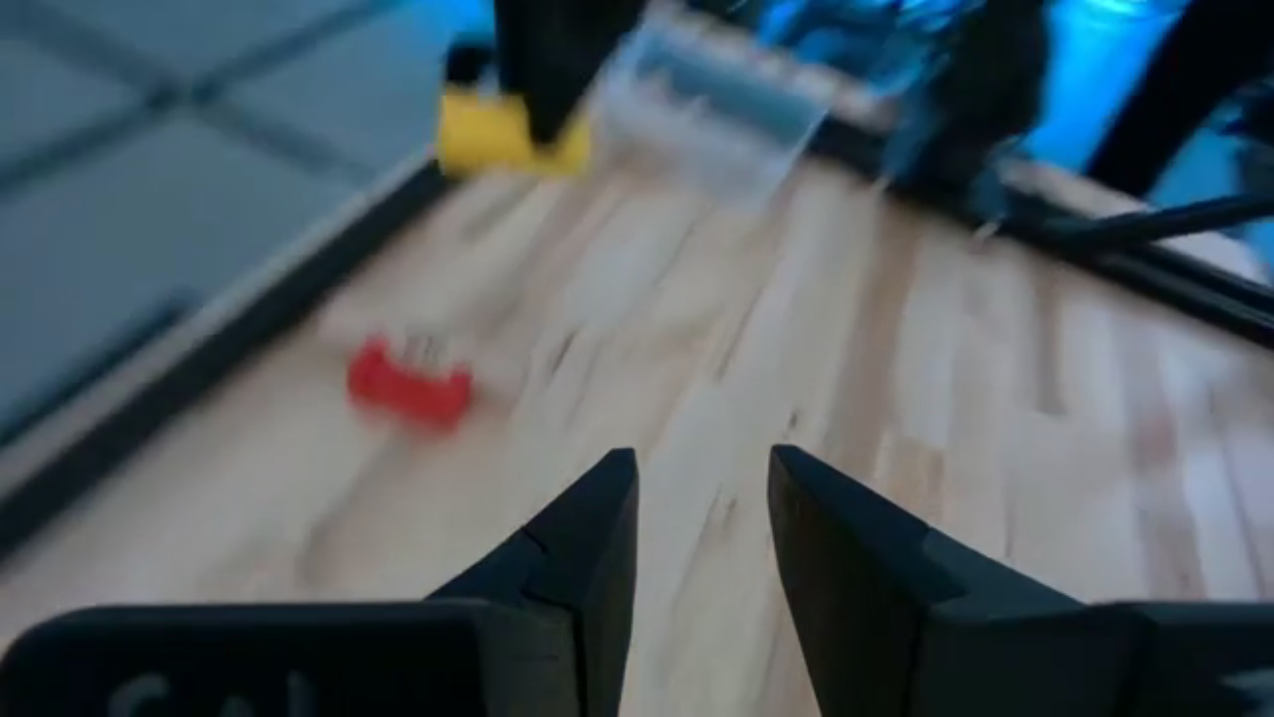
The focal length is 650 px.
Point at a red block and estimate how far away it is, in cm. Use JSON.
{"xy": [426, 399], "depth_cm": 35.6}
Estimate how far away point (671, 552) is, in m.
0.35
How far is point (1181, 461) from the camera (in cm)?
47.4
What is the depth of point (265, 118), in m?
1.84
